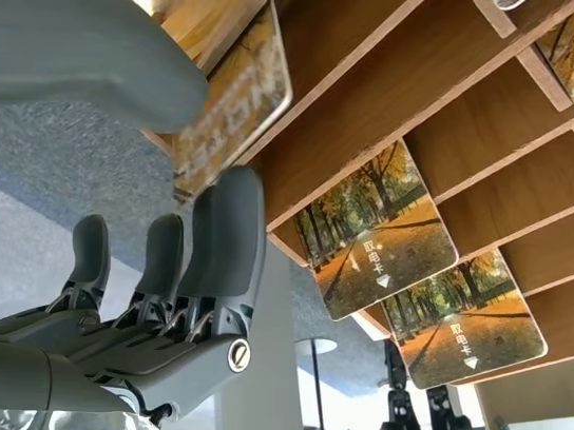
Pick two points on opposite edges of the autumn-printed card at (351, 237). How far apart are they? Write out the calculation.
Actual size ≈ 4.9 cm
Edges: (308, 259), (432, 199)
Apparent size = √((432 − 308)² + (259 − 199)²) = 138 px
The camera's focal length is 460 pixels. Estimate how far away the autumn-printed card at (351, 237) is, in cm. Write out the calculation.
Distance from the camera = focal length × actual size / apparent size = 460 × 4.9 / 138 = 16.3 cm
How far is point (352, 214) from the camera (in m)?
0.162
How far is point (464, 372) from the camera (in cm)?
16.8
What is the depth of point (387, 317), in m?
0.186
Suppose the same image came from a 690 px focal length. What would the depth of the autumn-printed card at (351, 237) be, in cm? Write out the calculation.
Distance from the camera = focal length × actual size / apparent size = 690 × 4.9 / 138 = 24.5 cm
